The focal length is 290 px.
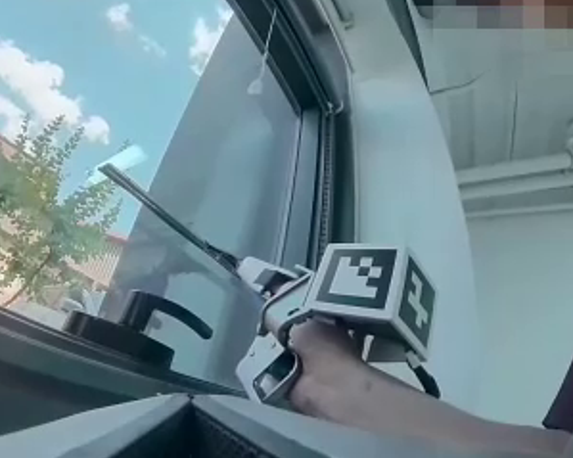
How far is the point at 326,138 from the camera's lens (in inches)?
29.86

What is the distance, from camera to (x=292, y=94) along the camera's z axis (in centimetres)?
80.1

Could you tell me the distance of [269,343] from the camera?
0.238 meters

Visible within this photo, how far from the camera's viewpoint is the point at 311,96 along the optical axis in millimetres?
783

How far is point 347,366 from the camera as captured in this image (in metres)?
0.211

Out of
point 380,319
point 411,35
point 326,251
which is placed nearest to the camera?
point 380,319

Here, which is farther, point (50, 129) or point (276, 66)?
point (276, 66)

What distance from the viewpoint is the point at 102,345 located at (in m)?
0.170

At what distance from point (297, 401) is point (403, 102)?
85.2 cm

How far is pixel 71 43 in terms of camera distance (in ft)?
0.862

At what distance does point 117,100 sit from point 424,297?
1.342 feet

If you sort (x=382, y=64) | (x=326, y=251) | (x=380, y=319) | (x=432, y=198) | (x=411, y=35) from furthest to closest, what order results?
(x=411, y=35)
(x=382, y=64)
(x=432, y=198)
(x=326, y=251)
(x=380, y=319)

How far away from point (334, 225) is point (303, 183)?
0.406 ft

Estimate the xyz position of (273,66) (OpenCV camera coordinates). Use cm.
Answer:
(-1.5, -42.4, 72.7)

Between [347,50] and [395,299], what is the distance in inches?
37.20

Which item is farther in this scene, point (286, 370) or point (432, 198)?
point (432, 198)

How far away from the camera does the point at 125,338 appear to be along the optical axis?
19.1cm

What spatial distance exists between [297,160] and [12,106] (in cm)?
62.4

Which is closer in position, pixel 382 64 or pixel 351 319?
pixel 351 319

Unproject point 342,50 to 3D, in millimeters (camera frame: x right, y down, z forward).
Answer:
(202, -560, 894)

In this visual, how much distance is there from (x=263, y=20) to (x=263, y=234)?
0.489m

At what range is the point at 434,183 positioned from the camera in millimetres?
660

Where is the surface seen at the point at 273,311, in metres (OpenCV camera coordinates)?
(-0.009, 0.067, 0.235)
